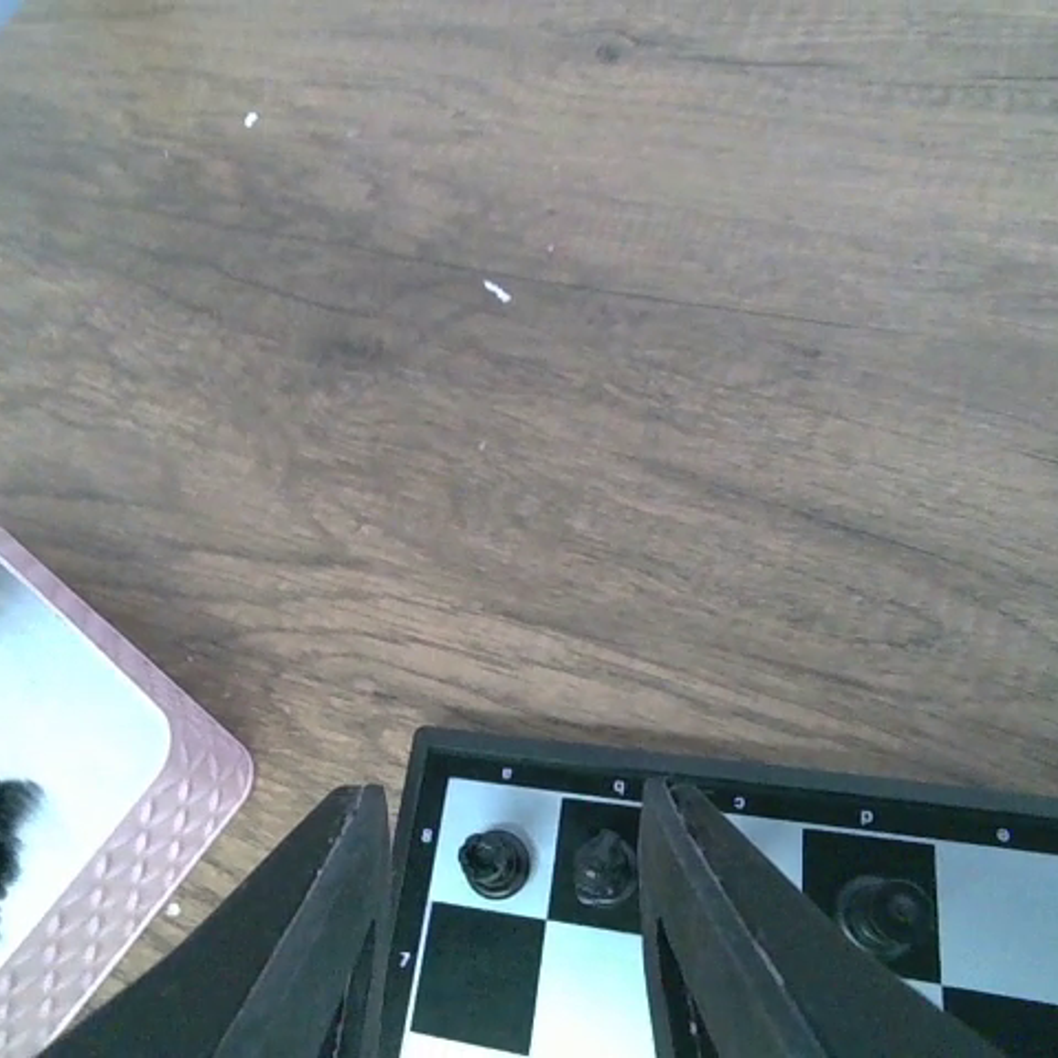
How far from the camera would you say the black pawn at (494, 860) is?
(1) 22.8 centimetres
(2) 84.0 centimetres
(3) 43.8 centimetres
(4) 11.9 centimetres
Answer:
1
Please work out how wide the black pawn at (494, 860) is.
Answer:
1.8 centimetres.
